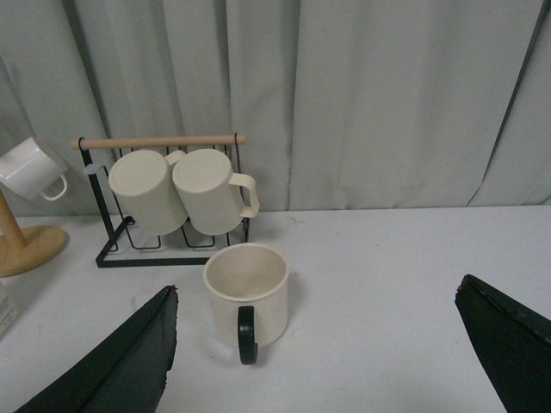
I need the approach-axis distance from the fingertips to the small white mug located at x=207, y=184. Answer in m. Leave out the unit. 0.295
The small white mug located at x=207, y=184, left or right of the fingertips, and how much (m)? Leave out the unit. Use signs: + is left. 0.090
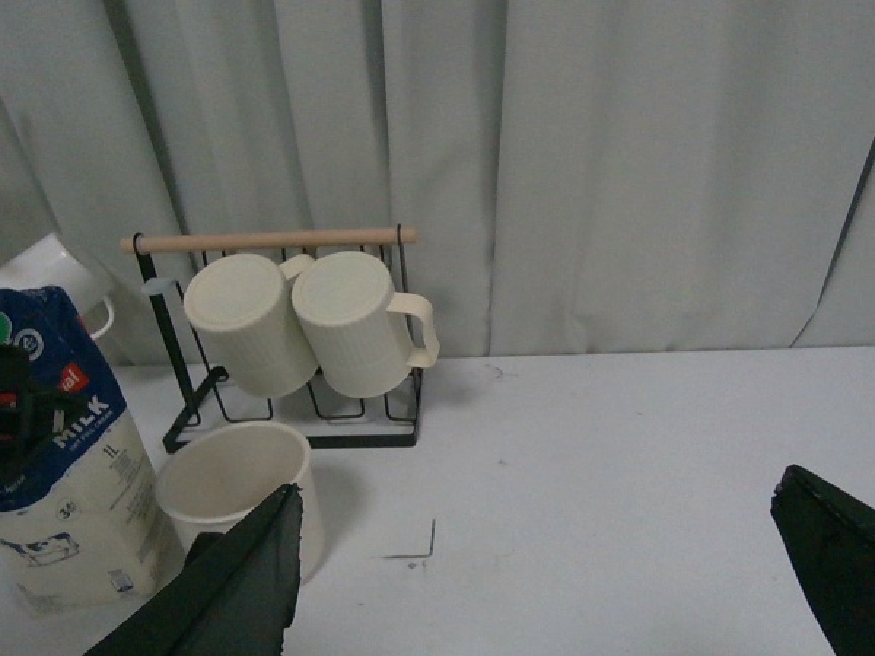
I need the approach-axis distance from the fingertips to the cup located at x=347, y=305. Answer in m. Leave out the unit. 0.300
The cup located at x=347, y=305, left or right of the fingertips, and how much (m)? Leave out the unit. Use signs: + is left. 0.094
